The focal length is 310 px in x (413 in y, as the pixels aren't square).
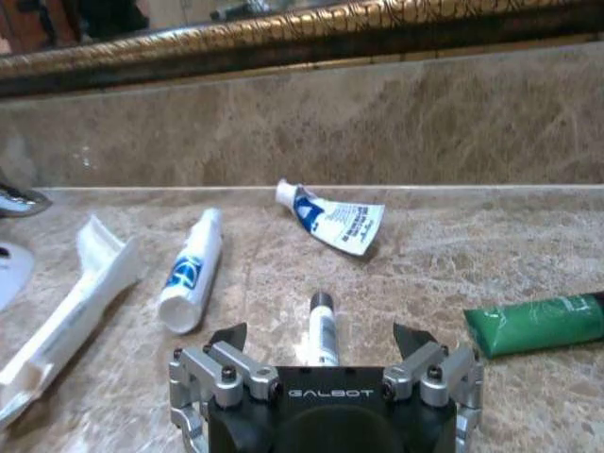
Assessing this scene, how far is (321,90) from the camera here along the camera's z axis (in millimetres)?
404

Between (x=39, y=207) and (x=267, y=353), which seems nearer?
(x=267, y=353)

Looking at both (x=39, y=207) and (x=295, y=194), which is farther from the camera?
(x=39, y=207)

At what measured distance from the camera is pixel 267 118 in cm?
43.7

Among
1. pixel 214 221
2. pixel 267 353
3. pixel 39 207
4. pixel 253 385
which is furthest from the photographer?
pixel 39 207

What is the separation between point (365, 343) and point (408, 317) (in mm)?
44

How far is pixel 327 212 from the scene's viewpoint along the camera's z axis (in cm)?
37.6

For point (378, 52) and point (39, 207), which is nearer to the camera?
point (378, 52)

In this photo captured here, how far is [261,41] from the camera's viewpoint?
39.2 cm

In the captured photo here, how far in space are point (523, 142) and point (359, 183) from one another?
0.664 feet

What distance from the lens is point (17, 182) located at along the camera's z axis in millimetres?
608

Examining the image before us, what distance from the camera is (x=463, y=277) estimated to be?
0.956 ft

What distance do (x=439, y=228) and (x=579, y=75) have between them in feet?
0.632

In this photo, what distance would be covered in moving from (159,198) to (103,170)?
0.138 metres

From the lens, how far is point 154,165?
1.689ft

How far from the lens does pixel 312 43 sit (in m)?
0.381

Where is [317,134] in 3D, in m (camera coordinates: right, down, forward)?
(0.018, -0.103, 0.428)

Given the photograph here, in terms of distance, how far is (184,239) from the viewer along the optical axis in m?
0.402

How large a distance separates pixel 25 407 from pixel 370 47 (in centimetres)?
42.1

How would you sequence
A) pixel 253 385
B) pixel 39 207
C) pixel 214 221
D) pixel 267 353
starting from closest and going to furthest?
pixel 253 385
pixel 267 353
pixel 214 221
pixel 39 207

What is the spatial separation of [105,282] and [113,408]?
0.332ft

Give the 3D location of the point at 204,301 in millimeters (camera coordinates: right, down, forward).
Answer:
(-95, 49, 289)

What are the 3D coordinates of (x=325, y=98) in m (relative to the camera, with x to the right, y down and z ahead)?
(0.027, -0.134, 0.407)
